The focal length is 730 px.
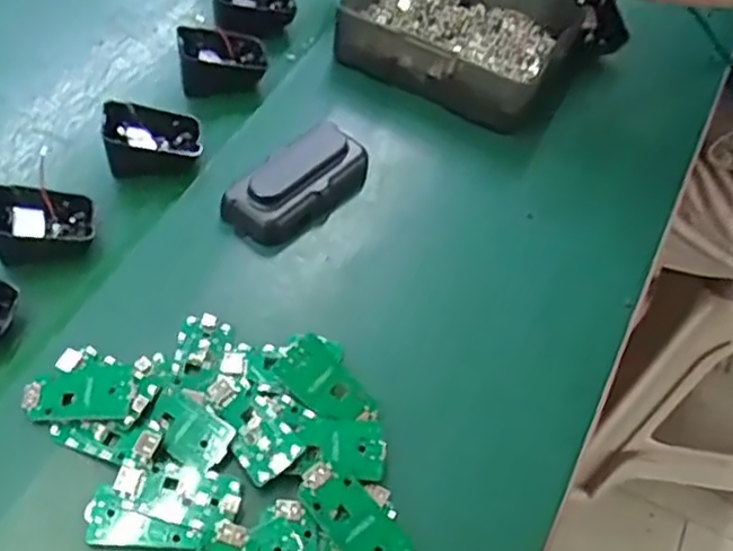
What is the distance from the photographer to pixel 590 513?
1157mm

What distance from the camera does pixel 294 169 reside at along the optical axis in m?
0.491

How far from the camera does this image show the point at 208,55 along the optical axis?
58.0cm

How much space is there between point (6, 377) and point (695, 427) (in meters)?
1.212

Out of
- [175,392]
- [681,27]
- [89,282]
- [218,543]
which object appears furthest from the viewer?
[681,27]

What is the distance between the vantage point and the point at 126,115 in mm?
518

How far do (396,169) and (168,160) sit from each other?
0.162 metres

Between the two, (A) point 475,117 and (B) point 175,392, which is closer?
(B) point 175,392

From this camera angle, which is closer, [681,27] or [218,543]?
[218,543]

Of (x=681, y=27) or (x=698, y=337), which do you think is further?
(x=698, y=337)

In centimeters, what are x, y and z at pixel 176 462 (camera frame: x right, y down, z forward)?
(-10.1, 9.9, 37.2)

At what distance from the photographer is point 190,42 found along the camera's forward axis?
0.568 m

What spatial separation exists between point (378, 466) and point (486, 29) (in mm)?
384

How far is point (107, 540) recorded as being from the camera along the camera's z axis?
0.342m

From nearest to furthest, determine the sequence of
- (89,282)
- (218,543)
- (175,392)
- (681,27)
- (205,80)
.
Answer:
(218,543)
(175,392)
(89,282)
(205,80)
(681,27)

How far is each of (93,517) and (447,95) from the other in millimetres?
400

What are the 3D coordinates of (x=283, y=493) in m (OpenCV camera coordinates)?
(-0.043, 0.113, 0.370)

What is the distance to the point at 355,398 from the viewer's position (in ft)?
1.337

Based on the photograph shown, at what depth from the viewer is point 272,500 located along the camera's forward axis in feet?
1.205

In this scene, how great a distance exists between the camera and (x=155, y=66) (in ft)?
1.955

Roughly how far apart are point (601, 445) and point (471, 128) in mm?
653

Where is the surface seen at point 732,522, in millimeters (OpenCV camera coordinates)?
(543, 375, 1171)

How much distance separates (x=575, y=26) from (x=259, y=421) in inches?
16.85
